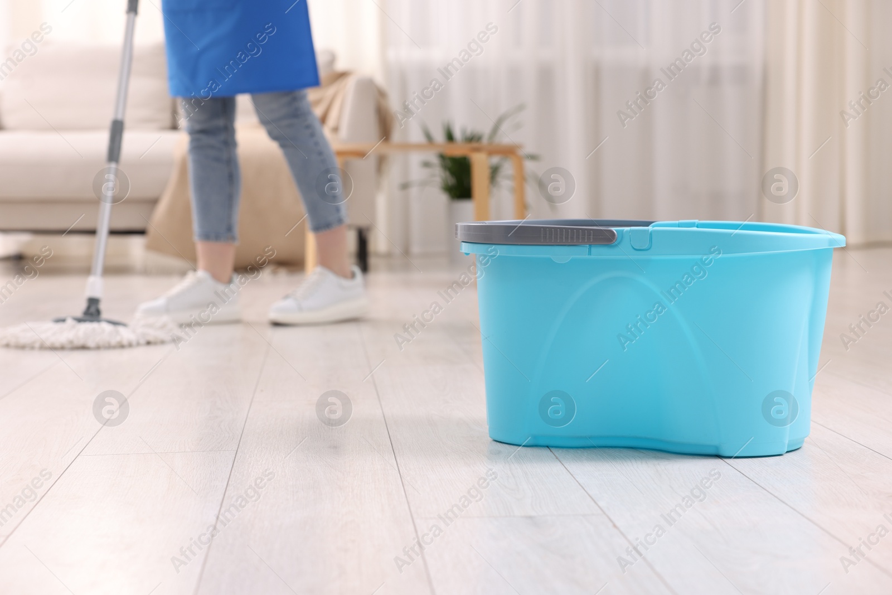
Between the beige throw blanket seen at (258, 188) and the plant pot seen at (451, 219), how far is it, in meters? 0.77
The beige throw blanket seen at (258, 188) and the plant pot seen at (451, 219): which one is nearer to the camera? beige throw blanket
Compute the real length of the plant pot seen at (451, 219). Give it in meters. 0.20
